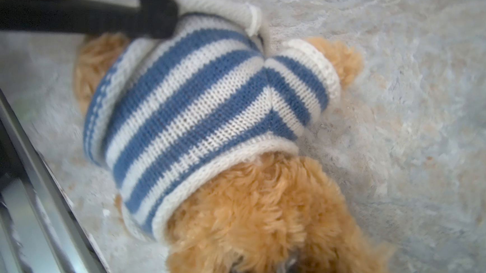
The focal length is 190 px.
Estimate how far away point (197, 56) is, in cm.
8.8
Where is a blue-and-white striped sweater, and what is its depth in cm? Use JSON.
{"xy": [195, 105], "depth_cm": 8.2}
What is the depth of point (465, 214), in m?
0.158
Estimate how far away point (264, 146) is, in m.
0.086
